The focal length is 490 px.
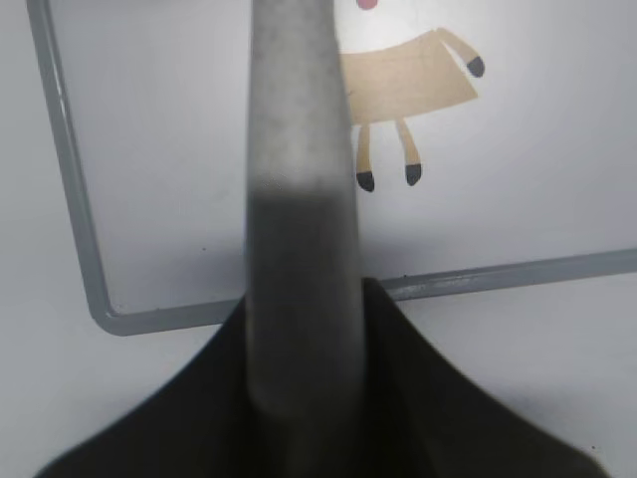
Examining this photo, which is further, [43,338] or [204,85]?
[43,338]

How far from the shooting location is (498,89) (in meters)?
0.158

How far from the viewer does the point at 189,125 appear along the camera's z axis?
0.559ft

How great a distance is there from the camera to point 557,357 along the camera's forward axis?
173 mm

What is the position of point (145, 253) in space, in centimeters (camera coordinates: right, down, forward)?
(-6.4, 1.2, 17.9)

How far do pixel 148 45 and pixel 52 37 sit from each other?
0.117ft

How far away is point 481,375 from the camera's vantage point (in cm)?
17.7

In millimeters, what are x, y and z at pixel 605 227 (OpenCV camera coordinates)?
(93, 2, 160)

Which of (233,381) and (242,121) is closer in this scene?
(233,381)

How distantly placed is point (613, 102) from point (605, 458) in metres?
0.124

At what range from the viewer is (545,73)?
0.512 ft

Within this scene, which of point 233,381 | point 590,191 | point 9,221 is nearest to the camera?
point 233,381

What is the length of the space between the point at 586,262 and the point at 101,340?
0.582 ft

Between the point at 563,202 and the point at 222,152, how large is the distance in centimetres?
11.5

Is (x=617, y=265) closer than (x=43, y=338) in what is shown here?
Yes

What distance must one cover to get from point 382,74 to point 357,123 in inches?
0.70

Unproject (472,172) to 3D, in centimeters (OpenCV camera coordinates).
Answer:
(5.0, -1.6, 16.2)

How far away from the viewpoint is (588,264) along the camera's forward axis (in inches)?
6.37

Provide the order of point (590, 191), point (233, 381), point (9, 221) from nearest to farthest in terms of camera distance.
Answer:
point (233, 381) < point (590, 191) < point (9, 221)

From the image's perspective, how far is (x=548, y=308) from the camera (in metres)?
0.171

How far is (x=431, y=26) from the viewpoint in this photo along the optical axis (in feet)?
0.518

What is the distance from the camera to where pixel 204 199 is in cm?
17.3

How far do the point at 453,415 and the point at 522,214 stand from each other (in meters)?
0.110
